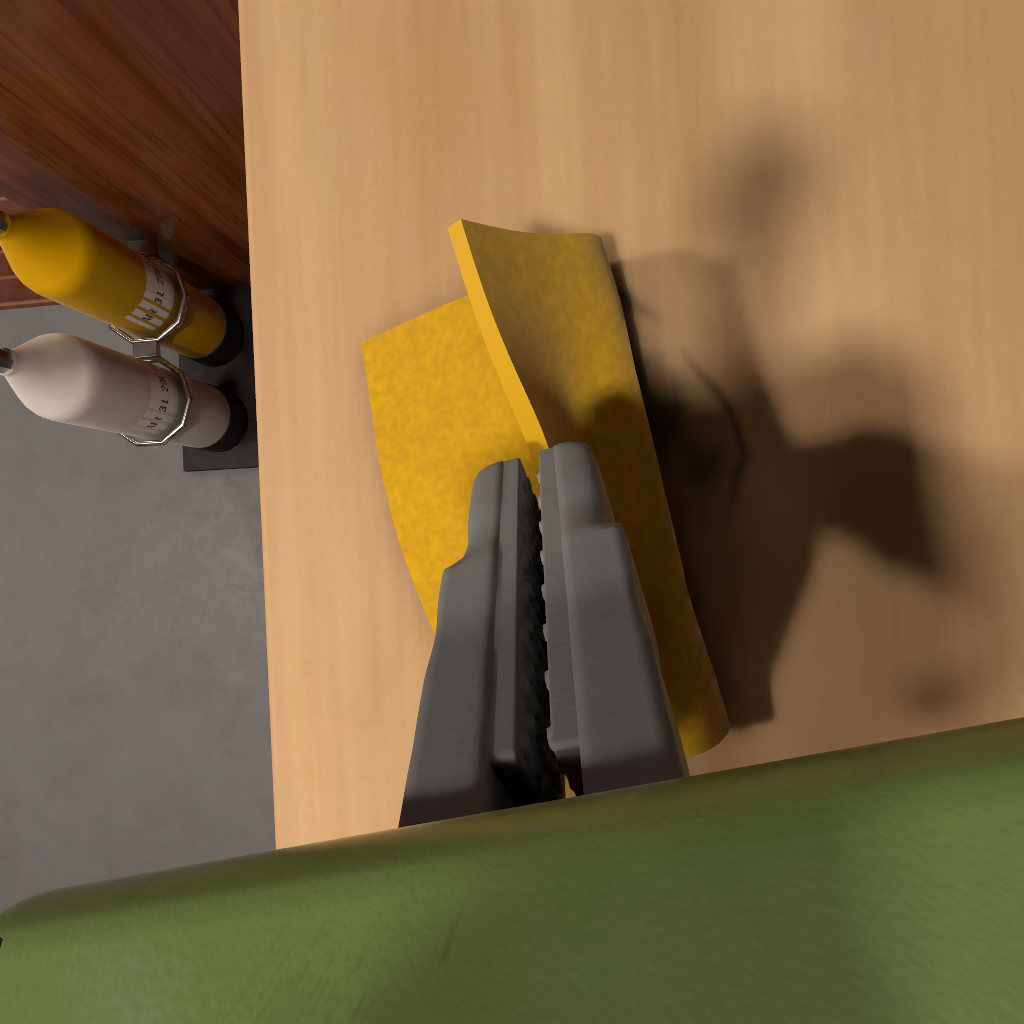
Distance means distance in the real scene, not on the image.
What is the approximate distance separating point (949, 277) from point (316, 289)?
0.20 meters

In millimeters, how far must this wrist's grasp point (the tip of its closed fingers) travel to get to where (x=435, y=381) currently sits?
66

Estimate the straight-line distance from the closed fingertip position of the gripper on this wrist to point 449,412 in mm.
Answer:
60

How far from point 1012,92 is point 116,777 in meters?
1.47

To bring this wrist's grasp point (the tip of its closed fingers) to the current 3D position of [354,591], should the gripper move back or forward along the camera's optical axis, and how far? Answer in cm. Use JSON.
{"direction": "forward", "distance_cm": 5.7}

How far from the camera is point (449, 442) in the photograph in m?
0.20

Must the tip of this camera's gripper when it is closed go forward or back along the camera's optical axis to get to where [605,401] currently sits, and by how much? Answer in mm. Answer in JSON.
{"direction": "forward", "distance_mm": 24}

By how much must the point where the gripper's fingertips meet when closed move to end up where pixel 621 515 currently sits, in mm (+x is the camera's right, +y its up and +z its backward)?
(23, -15, -20)

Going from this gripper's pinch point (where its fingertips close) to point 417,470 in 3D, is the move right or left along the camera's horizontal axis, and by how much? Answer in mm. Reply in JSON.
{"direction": "left", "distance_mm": 38}

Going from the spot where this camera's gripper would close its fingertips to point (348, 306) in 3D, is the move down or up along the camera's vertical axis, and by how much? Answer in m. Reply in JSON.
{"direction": "up", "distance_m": 0.056}

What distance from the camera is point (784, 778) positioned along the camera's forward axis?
0.142 ft

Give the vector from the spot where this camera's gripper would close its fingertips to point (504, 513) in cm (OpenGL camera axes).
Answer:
(-0.9, -1.4, 3.7)

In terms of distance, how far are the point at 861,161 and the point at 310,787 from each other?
0.885 ft

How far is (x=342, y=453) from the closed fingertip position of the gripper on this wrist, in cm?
8.7

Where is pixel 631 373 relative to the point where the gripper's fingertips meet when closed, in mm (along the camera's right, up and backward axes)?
(27, 26, -29)

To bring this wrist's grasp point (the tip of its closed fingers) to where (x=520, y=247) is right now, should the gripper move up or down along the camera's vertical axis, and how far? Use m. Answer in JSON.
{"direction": "up", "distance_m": 0.052}

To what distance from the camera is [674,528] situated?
0.19 m

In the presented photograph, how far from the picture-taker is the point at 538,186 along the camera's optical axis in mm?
198

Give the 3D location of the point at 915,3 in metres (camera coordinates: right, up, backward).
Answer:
(0.125, 0.158, -0.188)

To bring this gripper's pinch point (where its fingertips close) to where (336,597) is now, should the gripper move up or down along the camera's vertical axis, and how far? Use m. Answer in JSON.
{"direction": "down", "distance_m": 0.042}
